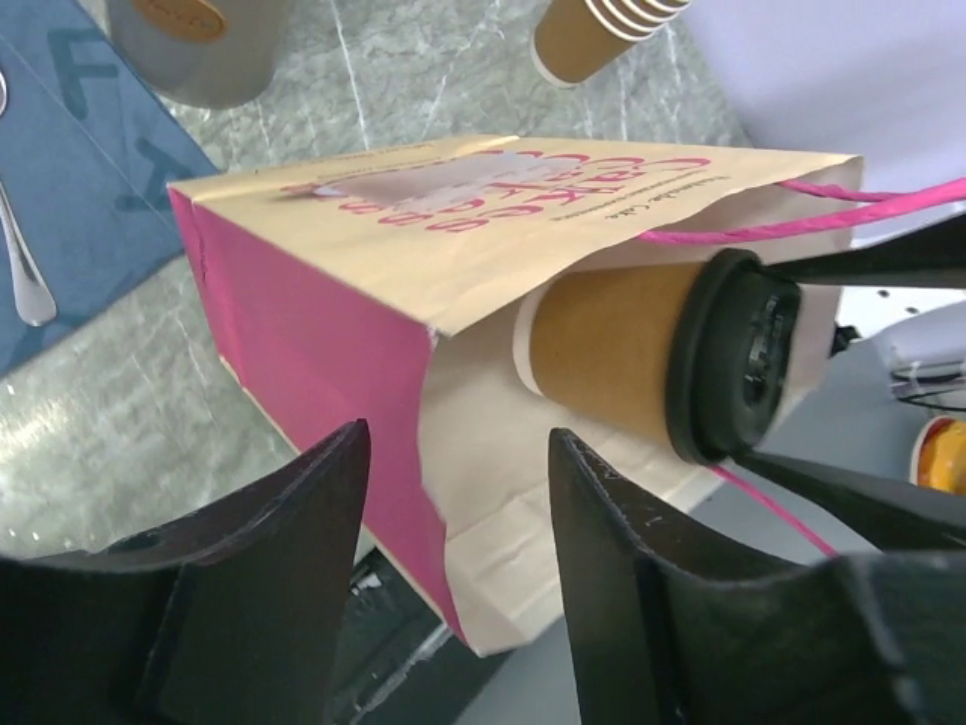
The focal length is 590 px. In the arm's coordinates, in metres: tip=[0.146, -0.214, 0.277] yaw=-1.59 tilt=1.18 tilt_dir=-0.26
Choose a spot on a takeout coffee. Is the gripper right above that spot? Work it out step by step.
Takeout coffee: pixel (672, 354)
Spot straight below the gripper: (268, 475)
Error right in the picture ≈ 0.092 m
Error up in the picture ≈ 0.037 m
Picture right, in the arm's axes = (cos(yaw), sin(yaw)) = (cos(-1.59), sin(-1.59)) = (-0.019, -1.000)
Picture up, in the arm's axes = (-sin(yaw), cos(yaw)) = (1.000, -0.019)
Move = error right * picture right + error up * picture up = 0.092 * (-0.019, -1.000) + 0.037 * (1.000, -0.019) = (0.035, -0.093) m
New position = tip + move = (0.146, -0.214) + (0.035, -0.093) = (0.181, -0.307) m
Length of the move = sqrt(0.035^2 + (-0.093)^2) = 0.099 m
Lined up (within 0.02 m)? 0.099 >= 0.02, so no
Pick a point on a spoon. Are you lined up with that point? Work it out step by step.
Spoon: pixel (35, 302)
Spot straight below the gripper: (268, 475)
Error right in the picture ≈ -0.136 m
Error up in the picture ≈ 0.091 m
Picture right, in the arm's axes = (cos(yaw), sin(yaw)) = (cos(-1.59), sin(-1.59)) = (-0.019, -1.000)
Picture up, in the arm's axes = (-sin(yaw), cos(yaw)) = (1.000, -0.019)
Move = error right * picture right + error up * picture up = -0.136 * (-0.019, -1.000) + 0.091 * (1.000, -0.019) = (0.094, 0.134) m
New position = tip + move = (0.146, -0.214) + (0.094, 0.134) = (0.240, -0.080) m
Length of the move = sqrt(0.094^2 + 0.134^2) = 0.164 m
Lined up (within 0.02 m)? 0.164 >= 0.02, so no
